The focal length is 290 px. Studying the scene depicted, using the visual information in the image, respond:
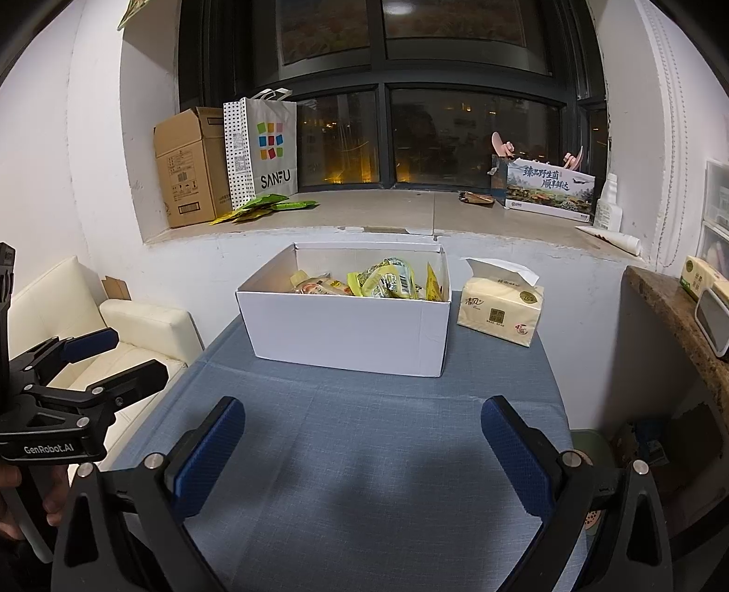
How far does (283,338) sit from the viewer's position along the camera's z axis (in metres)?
0.392

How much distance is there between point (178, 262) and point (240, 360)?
0.532 metres

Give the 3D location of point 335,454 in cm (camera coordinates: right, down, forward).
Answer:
(-3.1, 17.1, 27.6)

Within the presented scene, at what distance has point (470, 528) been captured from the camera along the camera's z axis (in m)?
0.187

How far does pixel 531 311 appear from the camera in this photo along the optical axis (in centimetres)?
37.9

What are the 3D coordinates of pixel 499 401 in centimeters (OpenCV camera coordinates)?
(5.4, 4.1, 9.9)

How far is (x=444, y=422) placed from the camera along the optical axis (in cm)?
30.5

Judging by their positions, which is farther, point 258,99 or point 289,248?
point 258,99

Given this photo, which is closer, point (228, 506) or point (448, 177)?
point (228, 506)

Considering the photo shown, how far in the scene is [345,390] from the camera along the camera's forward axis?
0.363m

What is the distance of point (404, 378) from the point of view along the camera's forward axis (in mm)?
374

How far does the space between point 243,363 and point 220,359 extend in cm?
5.0

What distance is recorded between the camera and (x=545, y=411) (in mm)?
295

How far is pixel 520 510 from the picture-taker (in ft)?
0.628

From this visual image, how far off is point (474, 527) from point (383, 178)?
1.081m

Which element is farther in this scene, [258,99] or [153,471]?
[258,99]

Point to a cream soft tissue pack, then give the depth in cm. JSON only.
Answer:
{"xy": [500, 312], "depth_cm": 41.2}

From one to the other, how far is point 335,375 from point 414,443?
0.494 feet
